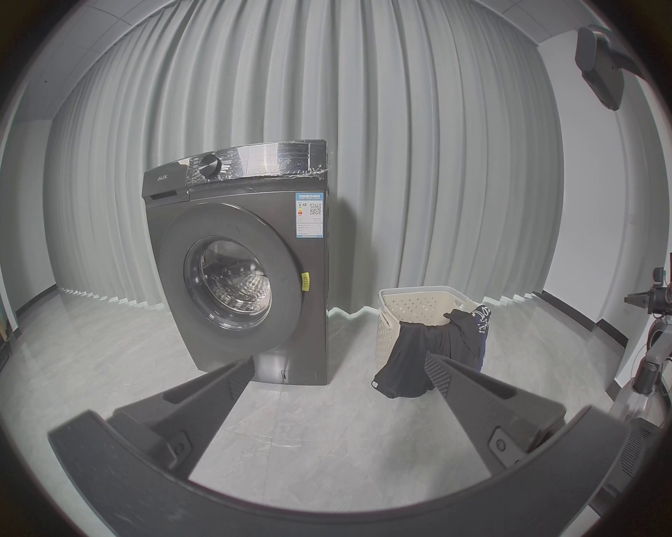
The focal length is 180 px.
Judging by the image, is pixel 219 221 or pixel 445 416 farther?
pixel 445 416

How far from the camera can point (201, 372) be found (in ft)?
2.128

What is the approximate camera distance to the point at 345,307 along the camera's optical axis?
3.798 feet

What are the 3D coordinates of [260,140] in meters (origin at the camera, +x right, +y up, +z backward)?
(-0.407, 0.699, -0.822)

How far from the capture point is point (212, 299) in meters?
0.575

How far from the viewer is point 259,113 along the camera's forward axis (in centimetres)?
76.0

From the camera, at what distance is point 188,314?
0.496 metres

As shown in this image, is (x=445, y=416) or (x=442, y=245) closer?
(x=445, y=416)

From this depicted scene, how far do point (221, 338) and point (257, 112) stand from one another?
3.625 feet

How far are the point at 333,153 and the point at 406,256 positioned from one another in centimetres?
74.1

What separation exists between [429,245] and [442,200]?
0.293m

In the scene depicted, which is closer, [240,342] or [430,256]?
[240,342]

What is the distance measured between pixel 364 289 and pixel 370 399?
0.658 metres

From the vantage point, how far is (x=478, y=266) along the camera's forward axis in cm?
115.3

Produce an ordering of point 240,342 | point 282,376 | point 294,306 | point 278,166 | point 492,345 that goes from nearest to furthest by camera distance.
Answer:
point 278,166 < point 294,306 < point 240,342 < point 282,376 < point 492,345

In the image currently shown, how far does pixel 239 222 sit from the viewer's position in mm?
394

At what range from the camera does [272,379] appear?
63.7 centimetres

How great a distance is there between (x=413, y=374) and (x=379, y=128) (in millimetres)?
1193

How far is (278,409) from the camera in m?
0.553

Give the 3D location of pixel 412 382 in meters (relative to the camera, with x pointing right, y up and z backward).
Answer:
(0.266, -0.396, -0.537)

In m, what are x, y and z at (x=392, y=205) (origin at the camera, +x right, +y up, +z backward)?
(0.315, 0.349, -0.957)

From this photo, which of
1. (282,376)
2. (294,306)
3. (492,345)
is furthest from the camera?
(492,345)

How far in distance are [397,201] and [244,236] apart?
81.7 centimetres
